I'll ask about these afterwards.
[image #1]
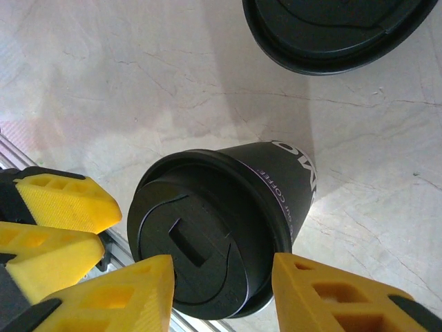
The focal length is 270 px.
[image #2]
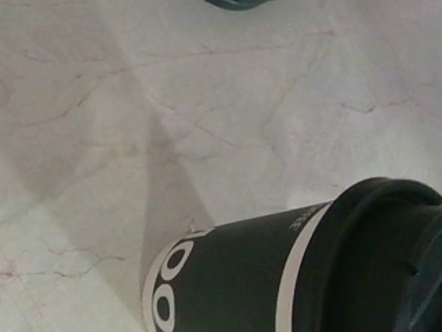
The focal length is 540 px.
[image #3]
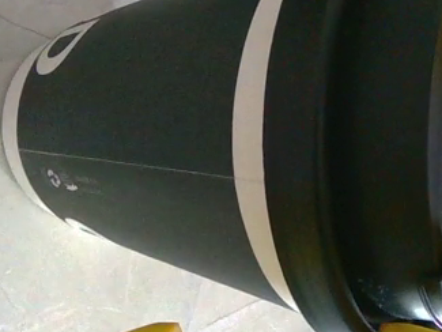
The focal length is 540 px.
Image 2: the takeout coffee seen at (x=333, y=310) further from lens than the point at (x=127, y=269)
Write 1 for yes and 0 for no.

0

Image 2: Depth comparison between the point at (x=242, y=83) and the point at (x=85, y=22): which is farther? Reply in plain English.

That would be the point at (x=242, y=83).

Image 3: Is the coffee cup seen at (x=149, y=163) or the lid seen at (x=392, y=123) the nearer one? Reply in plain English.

The lid is closer.

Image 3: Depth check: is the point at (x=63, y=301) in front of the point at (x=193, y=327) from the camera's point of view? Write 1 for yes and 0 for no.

1

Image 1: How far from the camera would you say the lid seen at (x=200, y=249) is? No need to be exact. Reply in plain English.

Around 11cm.

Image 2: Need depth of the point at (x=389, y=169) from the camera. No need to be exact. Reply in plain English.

Looks like 36cm.

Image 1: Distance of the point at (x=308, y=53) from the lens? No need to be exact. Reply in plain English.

Depth: 12cm.

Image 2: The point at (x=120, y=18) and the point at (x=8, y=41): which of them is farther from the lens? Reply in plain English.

That's the point at (x=120, y=18).

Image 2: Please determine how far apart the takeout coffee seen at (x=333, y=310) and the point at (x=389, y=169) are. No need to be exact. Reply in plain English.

Approximately 23cm.

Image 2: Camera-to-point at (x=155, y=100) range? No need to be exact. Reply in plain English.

That's 25cm.

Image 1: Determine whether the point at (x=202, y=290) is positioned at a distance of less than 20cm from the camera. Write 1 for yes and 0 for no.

1

